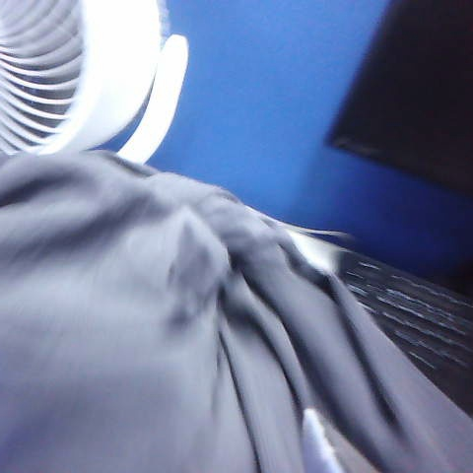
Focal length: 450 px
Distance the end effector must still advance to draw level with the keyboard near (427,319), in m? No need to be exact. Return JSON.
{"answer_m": 0.26}

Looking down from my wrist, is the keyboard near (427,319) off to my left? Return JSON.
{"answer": false}

